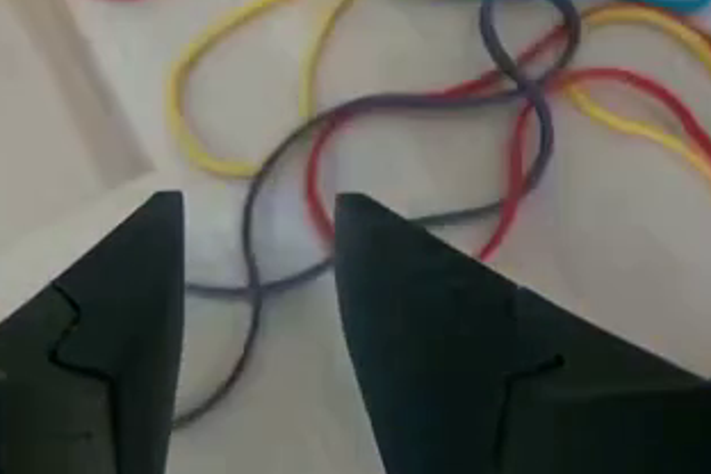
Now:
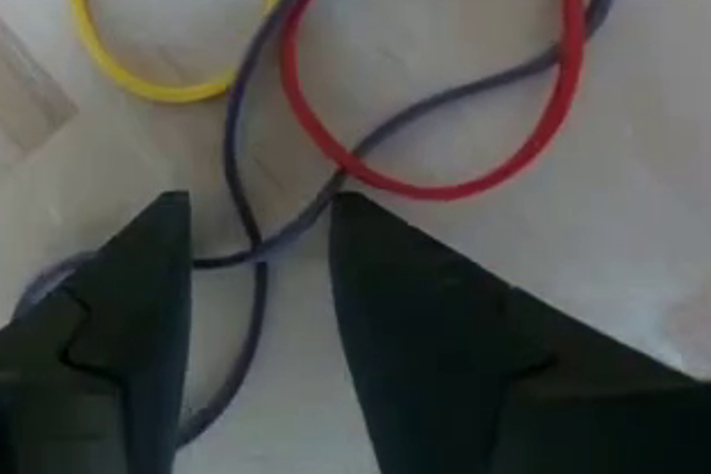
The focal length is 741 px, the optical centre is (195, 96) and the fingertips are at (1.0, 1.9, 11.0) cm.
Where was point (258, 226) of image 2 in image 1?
[258, 270]
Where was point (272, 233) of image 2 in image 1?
[269, 280]
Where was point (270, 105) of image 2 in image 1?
[287, 195]
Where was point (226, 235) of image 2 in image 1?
[235, 275]
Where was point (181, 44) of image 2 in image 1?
[233, 137]
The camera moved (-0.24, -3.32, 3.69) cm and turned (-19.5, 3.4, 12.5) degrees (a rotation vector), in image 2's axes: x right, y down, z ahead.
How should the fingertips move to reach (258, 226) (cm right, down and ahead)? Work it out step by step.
Match in image 1: (258, 270)
Lens distortion: small
Without the rotation = (258, 270) rotated by (19.5, -3.4, -12.5) degrees = (221, 4)
Shift in y = 4 − 226 = -222 px
Pixels from centre = 4 − 96 = -92 px
Depth = (focal length × move down − pixels from centre × move ahead) / shift = (741 × (-3.32) − (-92) × 3.69) / (-222) = (-2460.12 − (-339.48)) / (-222) = -2120.64 / (-222) = 9.6 cm
Right of the camera = (x − centre x) × depth / focal length = (258 − 195) × 9.6 / 741 = 0.8 cm
Down from the camera = (y − centre y) × depth / focal length = (226 − 96) × 9.6 / 741 = 1.7 cm
From the fingertips = (right, down, depth) − fingertips = (0.8, 1.7, 9.6) − (1.0, 1.9, 11.0) = (-0.2, -0.2, -1.4) cm
Would the fingertips close on that exact spot? yes
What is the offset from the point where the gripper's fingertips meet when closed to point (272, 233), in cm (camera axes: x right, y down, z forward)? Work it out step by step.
Match in image 1: (269, 280)
Lens distortion: small
Without the rotation = (269, 280) rotated by (19.5, -3.4, -12.5) degrees = (233, 11)
Shift in y = 11 − 233 = -222 px
Pixels from centre = 11 − 96 = -85 px
Depth = (focal length × move down − pixels from centre × move ahead) / shift = (741 × (-3.32) − (-85) × 3.69) / (-222) = (-2460.12 − (-313.65)) / (-222) = -2146.47 / (-222) = 9.7 cm
Right of the camera = (x − centre x) × depth / focal length = (272 − 195) × 9.7 / 741 = 1.0 cm
Down from the camera = (y − centre y) × depth / focal length = (233 − 96) × 9.7 / 741 = 1.8 cm
From the fingertips = (right, down, depth) − fingertips = (1.0, 1.8, 9.7) − (1.0, 1.9, 11.0) = (0.0, -0.1, -1.3) cm
Would the fingertips close on that exact spot? yes
